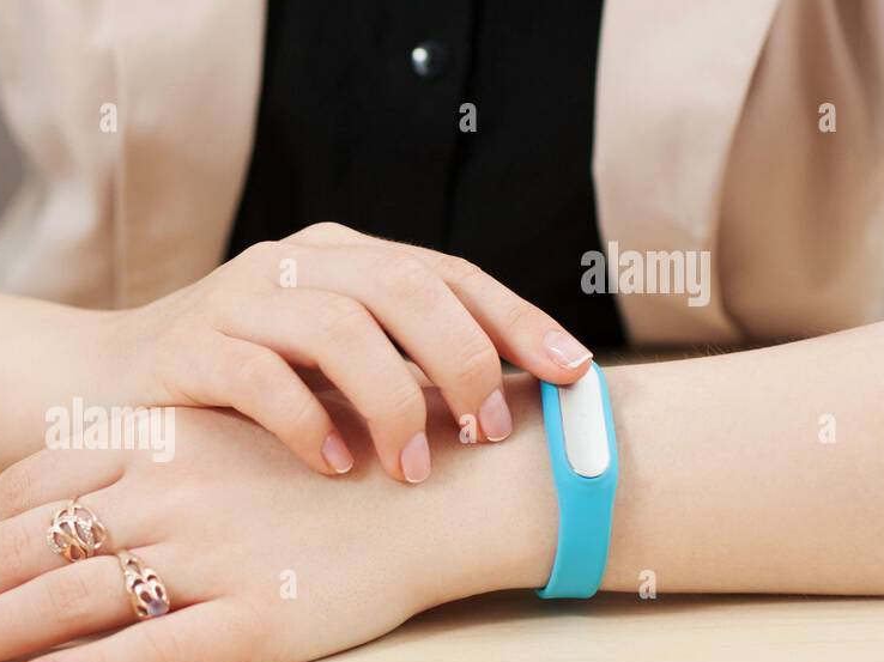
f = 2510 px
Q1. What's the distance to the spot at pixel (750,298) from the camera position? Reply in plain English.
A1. Roughly 85.9 cm.

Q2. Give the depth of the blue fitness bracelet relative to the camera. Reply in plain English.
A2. The blue fitness bracelet sits about 63.3 cm away.

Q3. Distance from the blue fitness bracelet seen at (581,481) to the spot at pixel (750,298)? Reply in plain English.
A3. I'd say 25.5 cm.

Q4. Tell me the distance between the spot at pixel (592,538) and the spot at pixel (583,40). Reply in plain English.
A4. They're about 22.7 cm apart.

